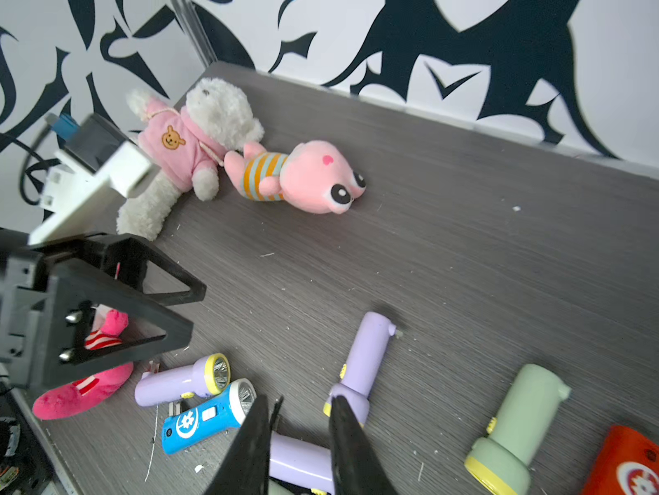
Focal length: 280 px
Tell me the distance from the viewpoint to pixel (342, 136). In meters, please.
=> 0.511 m
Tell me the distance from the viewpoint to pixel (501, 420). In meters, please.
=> 0.283 m
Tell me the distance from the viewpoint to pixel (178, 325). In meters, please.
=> 0.171 m
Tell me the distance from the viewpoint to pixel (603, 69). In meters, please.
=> 0.365 m
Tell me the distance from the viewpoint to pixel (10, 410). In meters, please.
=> 0.375 m
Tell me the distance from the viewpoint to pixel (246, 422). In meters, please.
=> 0.076 m
